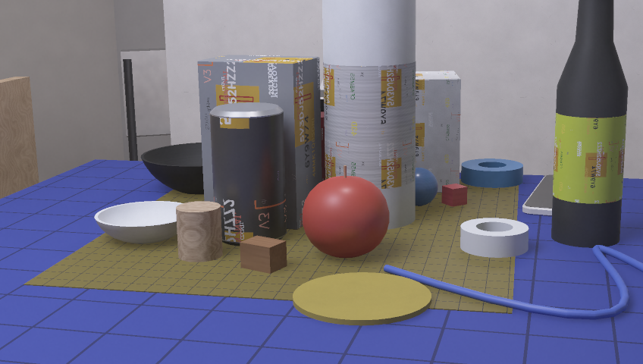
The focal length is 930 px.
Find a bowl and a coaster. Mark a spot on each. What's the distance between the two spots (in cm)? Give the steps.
Bowl: at (137, 218), depth: about 89.8 cm
Coaster: at (362, 299), depth: about 68.6 cm
Offset across the image: about 21.4 cm
Depth offset = 89.8 - 68.6 = 21.2 cm
Straight-line distance = sqrt(offset across the image^2 + depth offset^2) = sqrt(21.4^2 + 21.2^2) = 30.1 cm
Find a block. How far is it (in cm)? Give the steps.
Pixel: (454, 195)
Edges: (442, 195), (466, 195)
Size in the image = 466 - 442 = 24 px
True size: about 2.5 cm
Depth = focal length * true size / size in the image = 930 * 2.5 / 24 = 96.9 cm
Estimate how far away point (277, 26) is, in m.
1.421
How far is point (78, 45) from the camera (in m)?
4.587
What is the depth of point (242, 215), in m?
0.825
